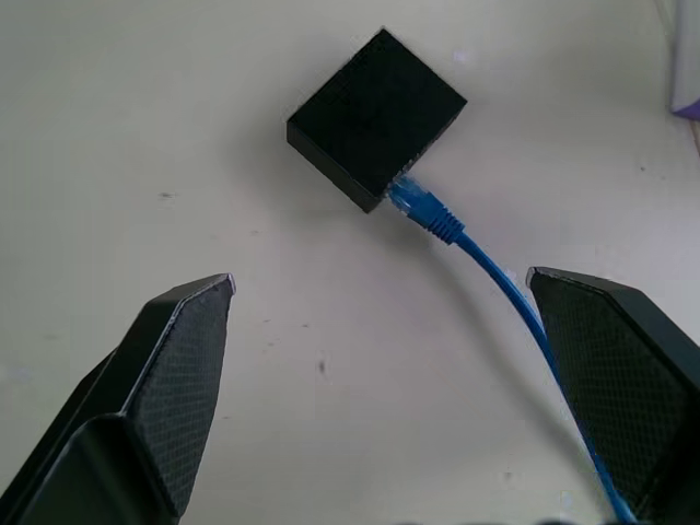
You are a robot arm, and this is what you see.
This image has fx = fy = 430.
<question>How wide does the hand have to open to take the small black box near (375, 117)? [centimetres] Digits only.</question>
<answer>5.8</answer>
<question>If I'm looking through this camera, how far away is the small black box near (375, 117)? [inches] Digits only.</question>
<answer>6.4</answer>
